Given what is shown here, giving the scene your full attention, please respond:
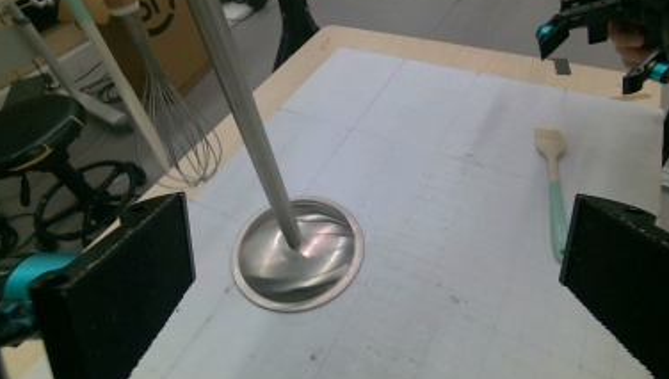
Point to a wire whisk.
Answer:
[169, 125]

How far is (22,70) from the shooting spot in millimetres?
1967

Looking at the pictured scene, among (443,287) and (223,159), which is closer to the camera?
(443,287)

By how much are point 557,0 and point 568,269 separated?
2348mm

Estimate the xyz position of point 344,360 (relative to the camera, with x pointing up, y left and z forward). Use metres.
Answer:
(-0.154, -0.009, 0.349)

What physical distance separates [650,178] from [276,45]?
183.1 cm

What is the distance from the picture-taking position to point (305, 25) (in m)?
1.47

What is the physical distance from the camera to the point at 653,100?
0.53 m

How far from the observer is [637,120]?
0.50 meters

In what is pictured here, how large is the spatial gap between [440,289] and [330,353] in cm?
12.3

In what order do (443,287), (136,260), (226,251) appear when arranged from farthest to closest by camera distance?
(226,251) > (443,287) > (136,260)

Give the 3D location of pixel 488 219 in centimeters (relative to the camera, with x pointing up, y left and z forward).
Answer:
(-3.4, -17.1, 42.7)

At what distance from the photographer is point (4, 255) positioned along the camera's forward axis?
129.2 cm

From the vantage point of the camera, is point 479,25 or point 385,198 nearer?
point 385,198

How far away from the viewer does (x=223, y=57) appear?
9.74 inches

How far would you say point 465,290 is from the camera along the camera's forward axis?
0.38 meters

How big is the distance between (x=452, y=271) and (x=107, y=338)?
1.210ft

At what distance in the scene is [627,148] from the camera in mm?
469
